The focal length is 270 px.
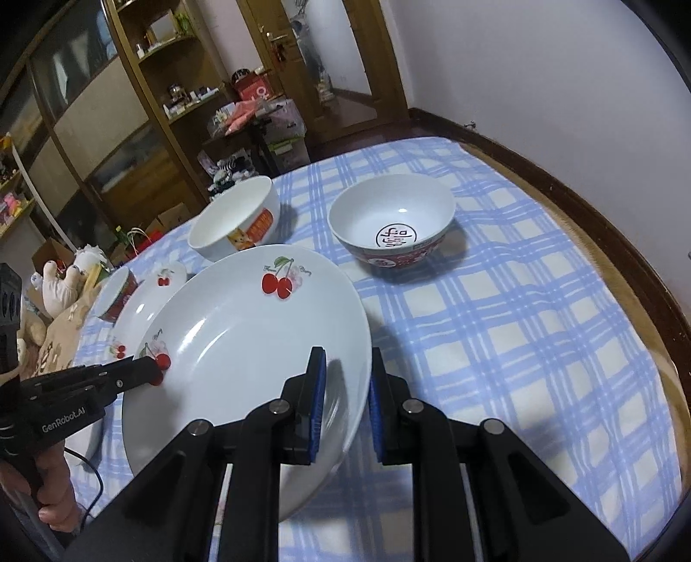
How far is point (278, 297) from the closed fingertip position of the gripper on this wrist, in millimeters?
72

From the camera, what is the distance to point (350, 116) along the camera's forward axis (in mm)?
1681

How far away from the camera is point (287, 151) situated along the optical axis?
1.383 meters

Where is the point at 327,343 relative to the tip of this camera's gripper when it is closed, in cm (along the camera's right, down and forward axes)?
(-1.0, -0.6, 1.4)

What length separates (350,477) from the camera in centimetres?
13.1

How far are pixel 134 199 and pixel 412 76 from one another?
1997 millimetres

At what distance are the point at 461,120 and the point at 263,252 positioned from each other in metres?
1.552

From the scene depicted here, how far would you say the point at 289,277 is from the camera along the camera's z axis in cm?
17.1

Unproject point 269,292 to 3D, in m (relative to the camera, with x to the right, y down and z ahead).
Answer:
(-0.052, 0.004, 0.179)

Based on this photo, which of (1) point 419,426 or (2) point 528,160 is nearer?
(1) point 419,426

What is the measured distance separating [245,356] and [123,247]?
1374 millimetres

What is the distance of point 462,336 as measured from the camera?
0.563 feet

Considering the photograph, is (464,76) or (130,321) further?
(464,76)

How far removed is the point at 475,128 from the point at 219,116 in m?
1.322

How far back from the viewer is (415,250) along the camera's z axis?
0.603ft

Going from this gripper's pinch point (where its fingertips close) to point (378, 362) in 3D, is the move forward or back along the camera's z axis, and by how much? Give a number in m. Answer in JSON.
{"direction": "back", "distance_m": 0.027}

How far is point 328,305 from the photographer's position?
0.149 metres

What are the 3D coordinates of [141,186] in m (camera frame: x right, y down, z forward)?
(-1.182, -0.585, 1.129)

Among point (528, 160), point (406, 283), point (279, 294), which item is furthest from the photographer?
point (528, 160)

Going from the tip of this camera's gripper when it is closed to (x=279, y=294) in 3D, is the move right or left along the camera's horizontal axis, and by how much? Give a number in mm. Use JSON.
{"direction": "left", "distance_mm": 45}

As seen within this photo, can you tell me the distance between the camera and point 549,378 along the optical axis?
13.2 cm

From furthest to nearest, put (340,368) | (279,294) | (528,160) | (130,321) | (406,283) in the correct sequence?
(528,160), (130,321), (406,283), (279,294), (340,368)

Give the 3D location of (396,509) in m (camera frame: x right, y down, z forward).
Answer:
(0.030, 0.127, 0.111)

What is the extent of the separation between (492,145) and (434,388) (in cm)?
134.5

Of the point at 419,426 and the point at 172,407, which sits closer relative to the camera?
the point at 419,426

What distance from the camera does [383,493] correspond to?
120 millimetres

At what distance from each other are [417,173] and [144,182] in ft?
5.080
